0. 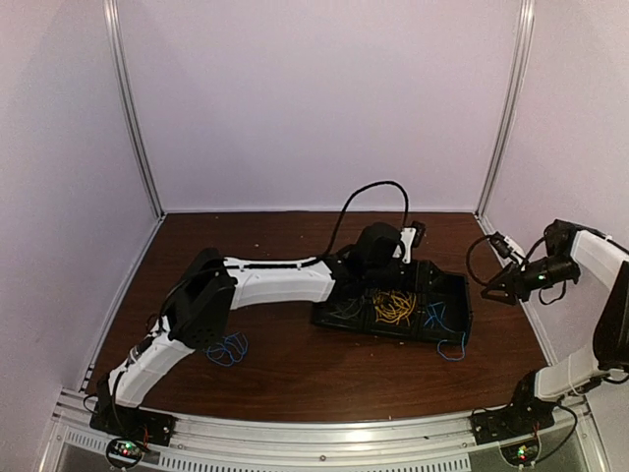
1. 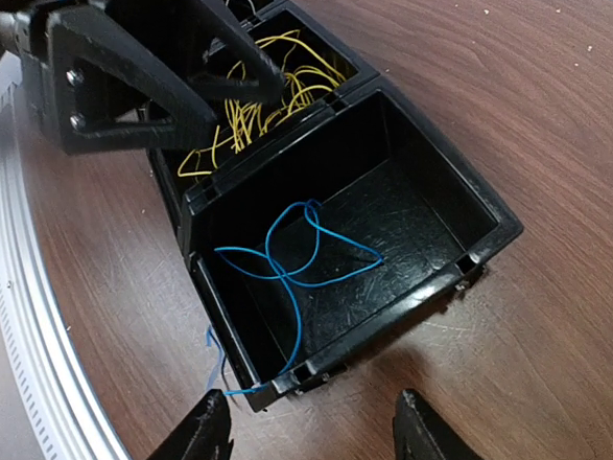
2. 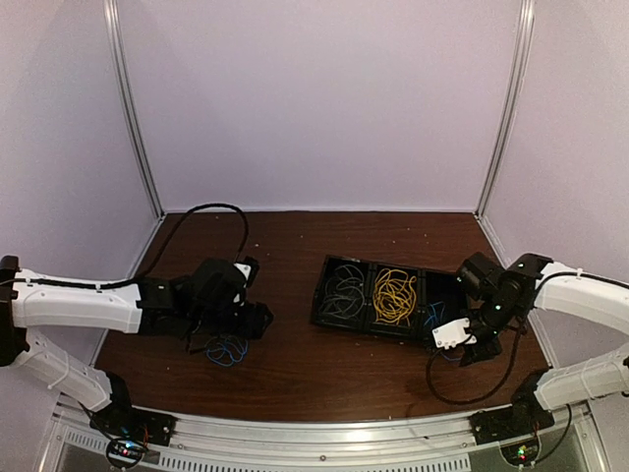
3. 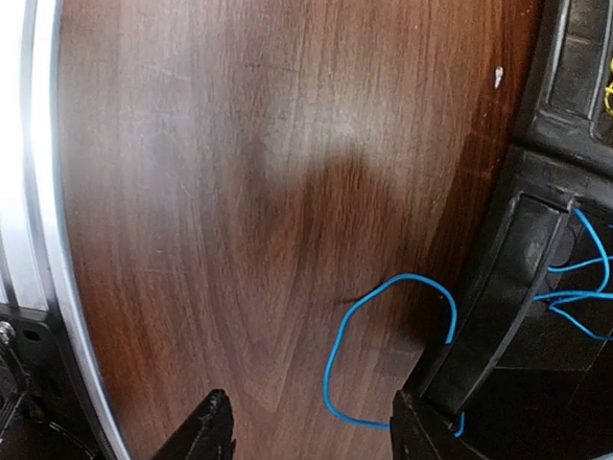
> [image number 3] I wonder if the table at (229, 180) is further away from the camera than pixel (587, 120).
yep
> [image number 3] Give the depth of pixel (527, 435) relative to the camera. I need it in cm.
Pixel (527, 435) has a depth from the camera of 12.2 centimetres.
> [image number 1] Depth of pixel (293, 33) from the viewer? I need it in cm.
The range from the camera to pixel (293, 33) is 24.8 centimetres.
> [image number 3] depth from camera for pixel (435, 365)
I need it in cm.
In camera coordinates, pixel (435, 365) has a depth of 12.6 centimetres.
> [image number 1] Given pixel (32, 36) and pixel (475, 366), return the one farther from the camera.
Between pixel (32, 36) and pixel (475, 366), the one lying at greater depth is pixel (475, 366).
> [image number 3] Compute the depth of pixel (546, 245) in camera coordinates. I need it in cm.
As far as I can tell, pixel (546, 245) is 10.0 centimetres from the camera.
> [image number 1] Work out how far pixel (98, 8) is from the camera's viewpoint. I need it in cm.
The distance from the camera to pixel (98, 8) comes out to 10.2 centimetres.
